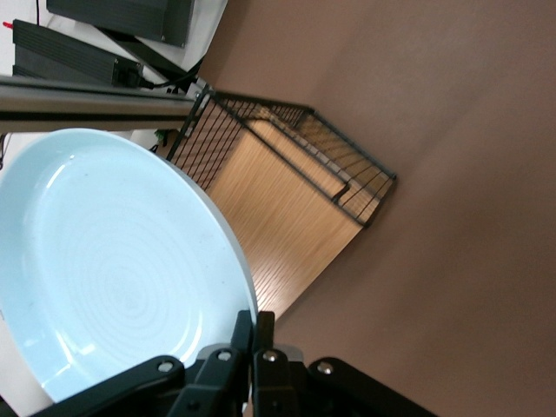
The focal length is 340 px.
Comparing pixel (x=47, y=72) with pixel (x=129, y=166), the nearer to the camera is pixel (x=129, y=166).
Of pixel (x=163, y=331) and pixel (x=456, y=326), the one with the larger depth is pixel (x=456, y=326).
From the look of it, pixel (x=222, y=71) is 51.4 cm from the camera.
Looking through the camera, pixel (x=106, y=53) is about 51.4 cm away.
The z-distance from the camera to pixel (x=159, y=252) is 17.8 cm.
